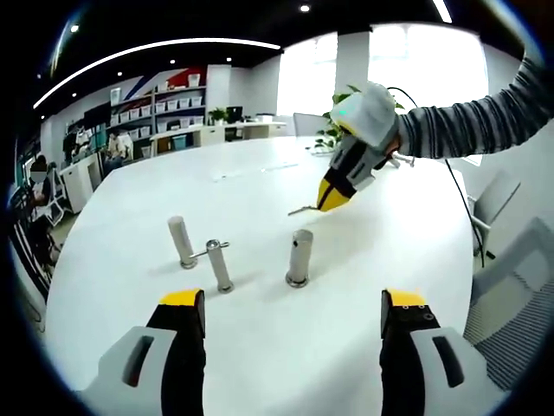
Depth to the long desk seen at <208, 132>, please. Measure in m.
2.350 m
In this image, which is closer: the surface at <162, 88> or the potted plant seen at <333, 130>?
The potted plant seen at <333, 130>
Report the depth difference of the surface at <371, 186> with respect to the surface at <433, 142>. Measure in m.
0.295 m
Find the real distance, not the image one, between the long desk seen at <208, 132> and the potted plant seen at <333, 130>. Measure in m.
2.265 m
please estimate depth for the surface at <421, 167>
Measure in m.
0.870 m
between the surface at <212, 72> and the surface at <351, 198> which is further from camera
The surface at <212, 72>
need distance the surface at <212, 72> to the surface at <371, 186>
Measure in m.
5.514 m
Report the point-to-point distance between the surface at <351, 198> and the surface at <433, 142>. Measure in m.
0.231 m
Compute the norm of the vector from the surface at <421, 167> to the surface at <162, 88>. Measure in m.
5.346 m
